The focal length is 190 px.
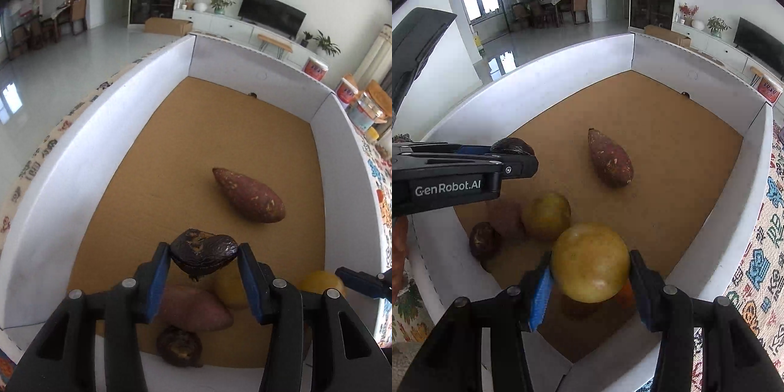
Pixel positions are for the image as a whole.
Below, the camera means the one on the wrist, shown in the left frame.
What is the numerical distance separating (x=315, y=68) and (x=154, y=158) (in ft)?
1.591

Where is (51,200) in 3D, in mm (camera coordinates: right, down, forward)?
(-102, 2, 103)

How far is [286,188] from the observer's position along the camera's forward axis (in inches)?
9.42

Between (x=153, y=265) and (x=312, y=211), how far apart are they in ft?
0.773

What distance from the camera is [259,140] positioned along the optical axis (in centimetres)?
27.2

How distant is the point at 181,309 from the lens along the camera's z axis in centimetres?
12.6

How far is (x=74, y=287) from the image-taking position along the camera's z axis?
0.468 feet

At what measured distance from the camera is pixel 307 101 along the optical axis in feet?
0.968

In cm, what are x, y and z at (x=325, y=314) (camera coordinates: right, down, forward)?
(5.1, 4.7, 4.9)

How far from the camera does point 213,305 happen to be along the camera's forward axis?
13.0 cm

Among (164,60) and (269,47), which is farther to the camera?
(269,47)

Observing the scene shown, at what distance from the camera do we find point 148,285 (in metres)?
0.076

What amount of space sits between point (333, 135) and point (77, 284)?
0.418m

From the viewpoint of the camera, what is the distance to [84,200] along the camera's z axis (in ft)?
0.505

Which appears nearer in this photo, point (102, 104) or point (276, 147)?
point (102, 104)

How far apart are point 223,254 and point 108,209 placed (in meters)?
0.144

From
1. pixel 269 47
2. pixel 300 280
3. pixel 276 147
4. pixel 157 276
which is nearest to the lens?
pixel 157 276
